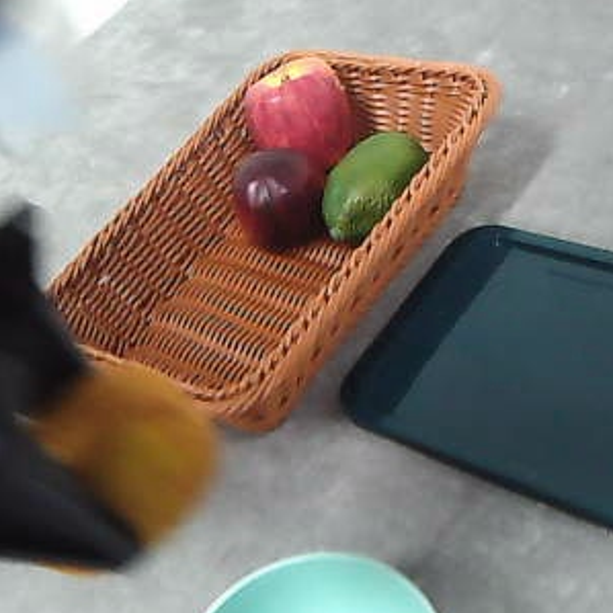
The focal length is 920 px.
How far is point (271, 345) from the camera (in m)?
0.558
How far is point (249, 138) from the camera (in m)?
0.638
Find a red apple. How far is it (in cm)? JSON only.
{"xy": [300, 103], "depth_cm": 58.9}
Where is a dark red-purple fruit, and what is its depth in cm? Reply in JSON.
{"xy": [279, 191], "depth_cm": 56.1}
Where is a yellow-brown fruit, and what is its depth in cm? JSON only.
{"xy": [128, 454], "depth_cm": 28.6}
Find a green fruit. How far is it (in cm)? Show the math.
Location: (370, 183)
Opposite edges: (328, 231), (404, 134)
Span in the image = √((404 − 328)² + (231 − 134)²) = 123 px
True span ≈ 7.4 cm
Distance from the camera = focal length × true span / span in the image = 920 × 7.4 / 123 = 55.3 cm
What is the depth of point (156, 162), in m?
0.733
